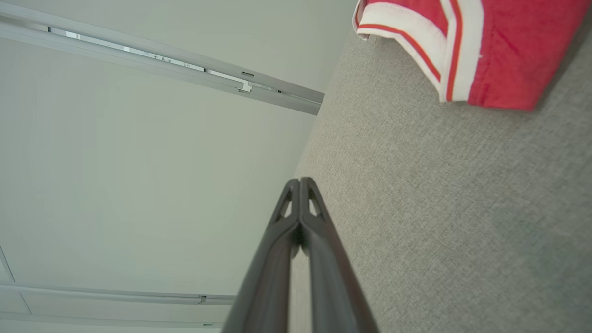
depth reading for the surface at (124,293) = 36.4 in
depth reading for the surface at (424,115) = 6.9 in
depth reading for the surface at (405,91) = 7.8 in
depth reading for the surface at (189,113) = 25.8 in
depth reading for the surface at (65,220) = 29.7 in
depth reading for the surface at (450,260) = 5.5 in
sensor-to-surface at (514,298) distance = 4.3 in
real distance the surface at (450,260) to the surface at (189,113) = 26.6 in
